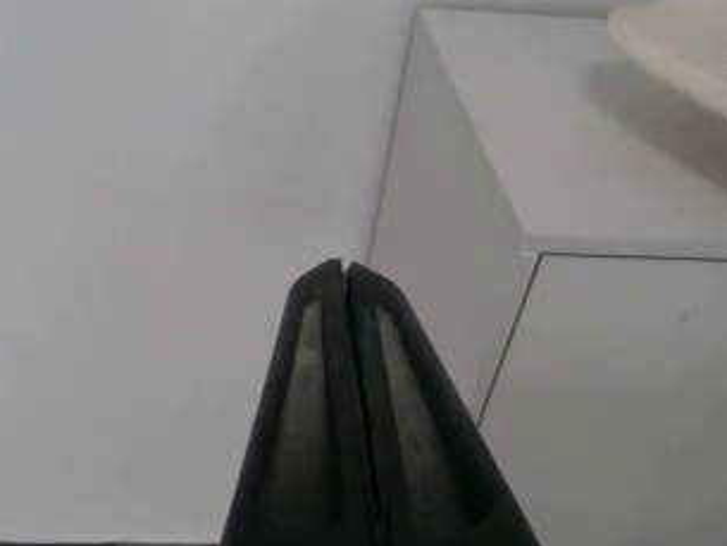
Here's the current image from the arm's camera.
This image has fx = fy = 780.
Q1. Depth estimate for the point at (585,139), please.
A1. 47.9 cm

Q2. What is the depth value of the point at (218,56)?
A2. 63.3 cm

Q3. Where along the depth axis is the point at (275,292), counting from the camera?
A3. 77.7 cm

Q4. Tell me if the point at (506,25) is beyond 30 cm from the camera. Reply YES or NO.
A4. YES

